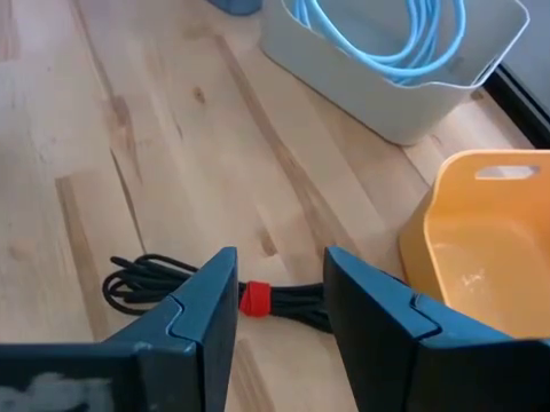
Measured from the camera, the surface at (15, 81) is 29.1 centimetres away.
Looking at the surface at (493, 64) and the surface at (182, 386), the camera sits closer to the surface at (182, 386).
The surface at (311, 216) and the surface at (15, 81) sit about 26.4 centimetres from each other.
